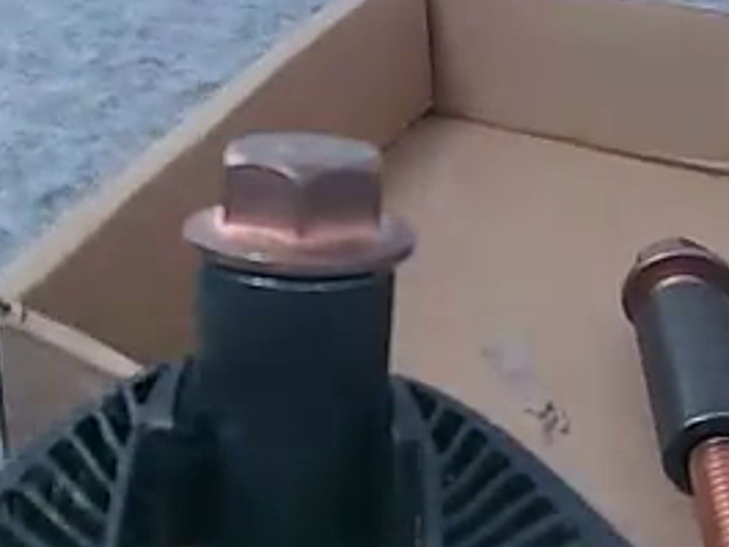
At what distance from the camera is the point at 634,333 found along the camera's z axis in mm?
238

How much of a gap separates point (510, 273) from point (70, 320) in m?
0.098

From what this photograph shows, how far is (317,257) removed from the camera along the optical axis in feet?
0.346

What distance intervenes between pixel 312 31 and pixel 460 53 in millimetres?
55

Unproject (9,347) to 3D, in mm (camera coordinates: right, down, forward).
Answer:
(-50, 10, 177)

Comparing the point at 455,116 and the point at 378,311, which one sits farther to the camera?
the point at 455,116

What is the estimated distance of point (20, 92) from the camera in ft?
1.067

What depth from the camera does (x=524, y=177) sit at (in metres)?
0.283

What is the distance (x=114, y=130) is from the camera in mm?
307

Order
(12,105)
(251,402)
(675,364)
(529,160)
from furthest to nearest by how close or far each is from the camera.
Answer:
(12,105), (529,160), (675,364), (251,402)

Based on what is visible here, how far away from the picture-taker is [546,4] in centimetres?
28.1

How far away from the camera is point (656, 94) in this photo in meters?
0.281

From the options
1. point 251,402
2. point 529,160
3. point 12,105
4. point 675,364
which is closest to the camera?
point 251,402

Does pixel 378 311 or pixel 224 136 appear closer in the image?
pixel 378 311

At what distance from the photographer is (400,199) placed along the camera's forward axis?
27.6 cm

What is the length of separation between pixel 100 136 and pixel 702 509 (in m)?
0.175

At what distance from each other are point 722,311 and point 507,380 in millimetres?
40

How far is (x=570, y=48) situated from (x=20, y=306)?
0.511 ft

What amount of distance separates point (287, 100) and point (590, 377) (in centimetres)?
7.9

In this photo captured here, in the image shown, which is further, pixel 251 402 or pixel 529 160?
pixel 529 160

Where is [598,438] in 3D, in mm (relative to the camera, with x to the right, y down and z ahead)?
(40, 28, 216)

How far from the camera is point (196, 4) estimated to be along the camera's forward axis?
0.371m

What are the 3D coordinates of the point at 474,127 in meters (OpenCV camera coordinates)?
(0.027, -0.036, 0.301)
